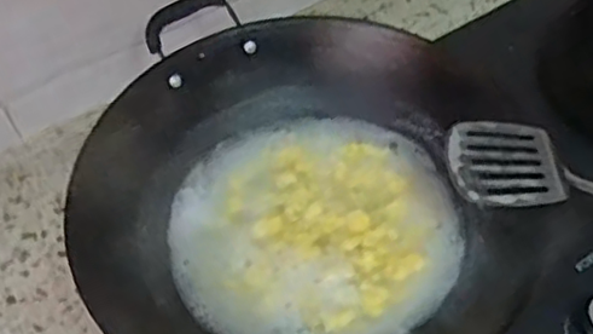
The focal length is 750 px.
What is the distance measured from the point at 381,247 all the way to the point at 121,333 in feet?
0.698

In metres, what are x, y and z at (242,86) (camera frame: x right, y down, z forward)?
(-0.047, -0.070, 0.671)

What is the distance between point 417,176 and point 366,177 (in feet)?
0.144

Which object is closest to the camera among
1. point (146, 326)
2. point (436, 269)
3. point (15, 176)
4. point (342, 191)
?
point (146, 326)

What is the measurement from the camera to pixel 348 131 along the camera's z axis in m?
0.673

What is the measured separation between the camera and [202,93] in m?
0.661

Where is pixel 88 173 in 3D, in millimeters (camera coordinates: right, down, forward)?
(-156, 6, 585)

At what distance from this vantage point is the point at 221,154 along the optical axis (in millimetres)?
660

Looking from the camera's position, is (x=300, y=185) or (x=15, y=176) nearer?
(x=300, y=185)

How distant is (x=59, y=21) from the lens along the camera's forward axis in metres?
0.692

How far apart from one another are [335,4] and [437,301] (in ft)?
1.352

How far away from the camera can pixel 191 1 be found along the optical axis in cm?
68.4

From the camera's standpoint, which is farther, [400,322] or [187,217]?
[187,217]

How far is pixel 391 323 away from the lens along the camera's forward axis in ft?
1.833

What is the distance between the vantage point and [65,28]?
0.700 meters

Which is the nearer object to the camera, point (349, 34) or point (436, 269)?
point (436, 269)

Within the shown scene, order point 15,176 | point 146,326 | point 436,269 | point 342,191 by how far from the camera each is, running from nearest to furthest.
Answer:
point 146,326, point 436,269, point 342,191, point 15,176

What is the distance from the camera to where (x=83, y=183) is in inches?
22.76

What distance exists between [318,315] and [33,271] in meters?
0.303

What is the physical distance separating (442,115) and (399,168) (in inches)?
2.46

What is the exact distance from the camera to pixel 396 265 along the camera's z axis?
587 mm

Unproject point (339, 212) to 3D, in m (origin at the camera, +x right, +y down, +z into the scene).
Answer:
(0.037, 0.038, 0.626)

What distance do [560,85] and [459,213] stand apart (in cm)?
25.4
